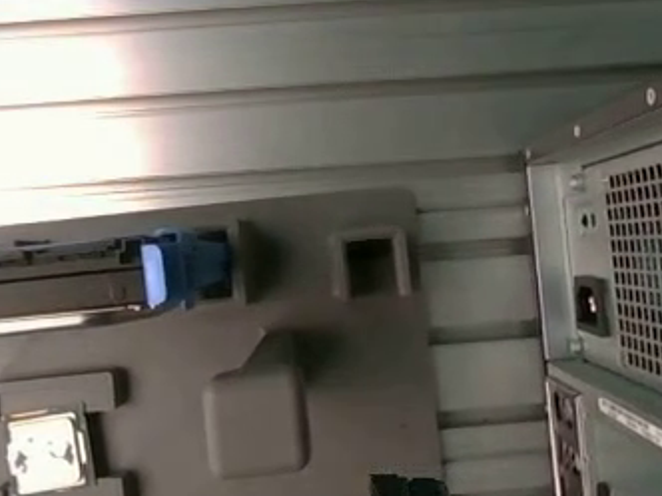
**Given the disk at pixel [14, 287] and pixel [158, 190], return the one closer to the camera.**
In this photo, of the disk at pixel [14, 287] and pixel [158, 190], the one closer to the camera is the disk at pixel [14, 287].

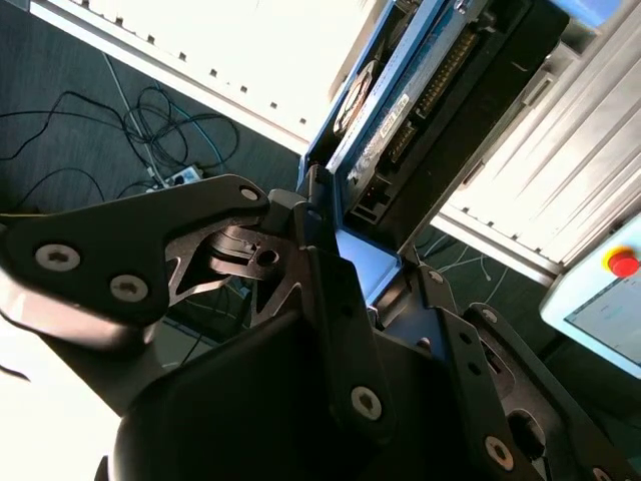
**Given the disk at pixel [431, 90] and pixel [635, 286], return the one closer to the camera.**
In this photo, of the disk at pixel [431, 90] and pixel [635, 286], the one closer to the camera is the disk at pixel [431, 90].

